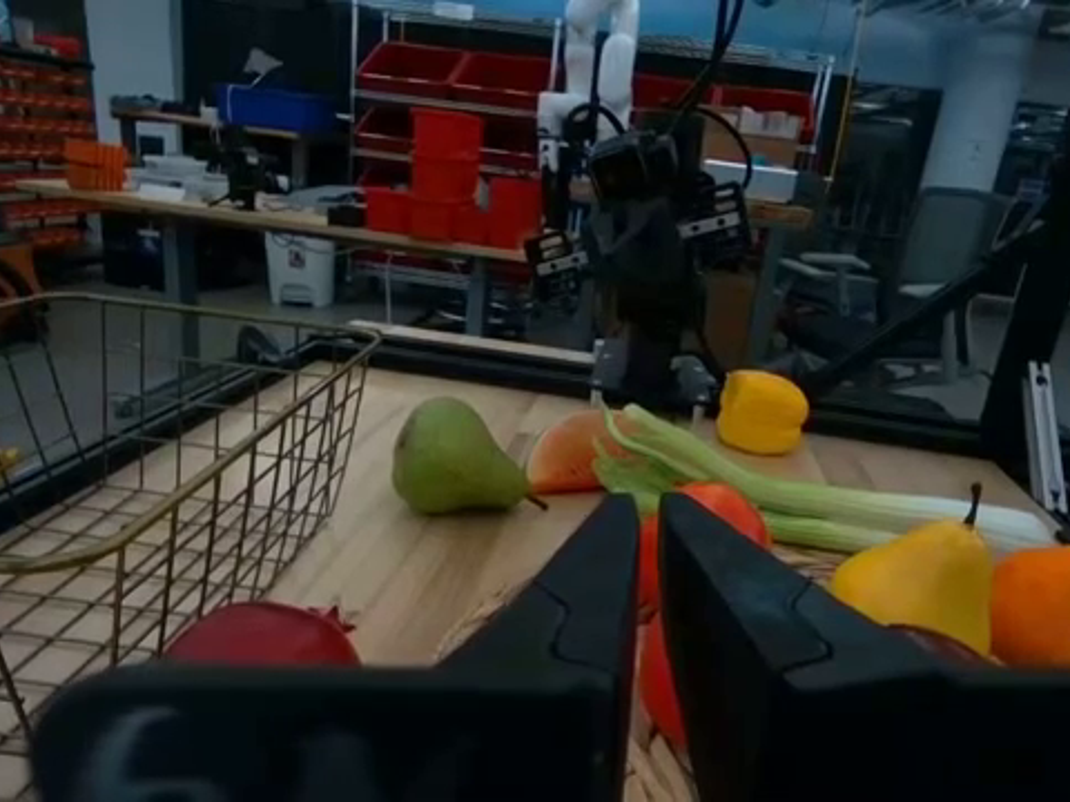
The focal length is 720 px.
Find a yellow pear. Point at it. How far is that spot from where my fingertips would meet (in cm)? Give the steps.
Where the fingertips would meet: pixel (658, 534), depth ~ 11.0 cm
Yellow pear: pixel (915, 582), depth ~ 33.1 cm
Forward = object depth - fingertip depth = 33.1 - 11.0 = 22.1 cm
Right of the fingertips ~ 13.9 cm
Down from the fingertips ~ 6.1 cm
Total distance = sqrt(forward**2 + right**2 + down**2) = sqrt(22.1**2 + 13.9**2 + 6.1**2) = 26.8 cm
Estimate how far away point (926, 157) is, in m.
4.190
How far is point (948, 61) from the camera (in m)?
4.105
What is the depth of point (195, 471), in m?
0.509
